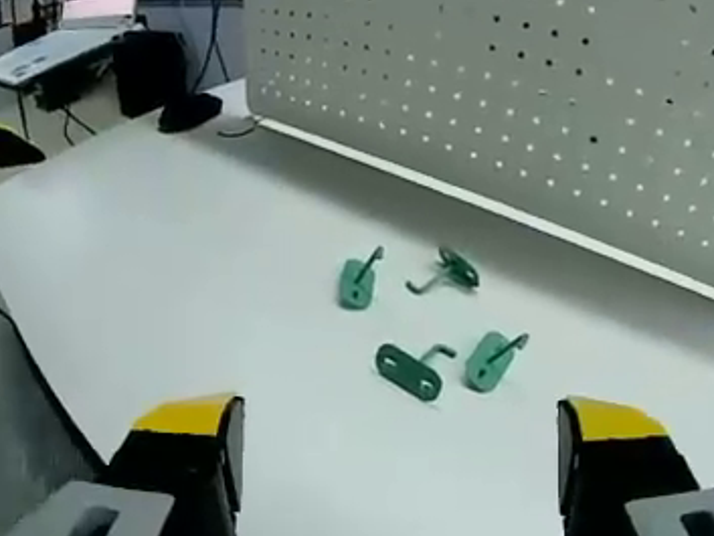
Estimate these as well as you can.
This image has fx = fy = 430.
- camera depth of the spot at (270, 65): 469mm
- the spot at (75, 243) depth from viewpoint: 335mm
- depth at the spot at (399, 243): 355mm
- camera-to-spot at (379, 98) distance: 402mm
